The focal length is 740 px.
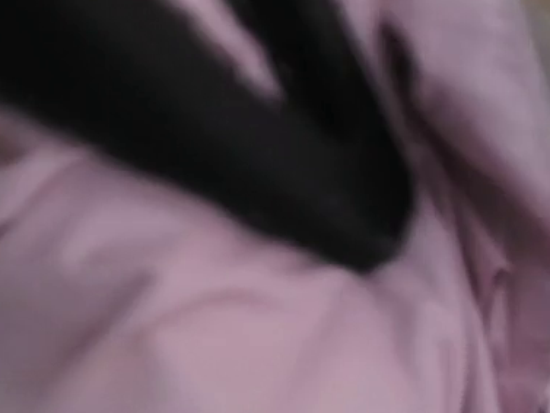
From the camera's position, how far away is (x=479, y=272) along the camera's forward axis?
101 millimetres

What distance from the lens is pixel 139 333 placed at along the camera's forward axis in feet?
0.224

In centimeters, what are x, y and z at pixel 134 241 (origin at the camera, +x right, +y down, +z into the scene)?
(-1.4, 0.3, 7.3)

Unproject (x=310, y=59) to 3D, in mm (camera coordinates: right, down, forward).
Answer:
(4, -18, 92)

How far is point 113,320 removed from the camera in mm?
69

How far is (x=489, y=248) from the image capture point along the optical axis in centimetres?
10.0

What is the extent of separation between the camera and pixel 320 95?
93 millimetres

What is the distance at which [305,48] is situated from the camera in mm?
92

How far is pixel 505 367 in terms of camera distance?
9.9 centimetres

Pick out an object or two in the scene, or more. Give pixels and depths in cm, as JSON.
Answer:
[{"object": "pink fabric", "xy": [146, 374], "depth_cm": 6.7}]

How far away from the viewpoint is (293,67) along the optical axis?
0.092m
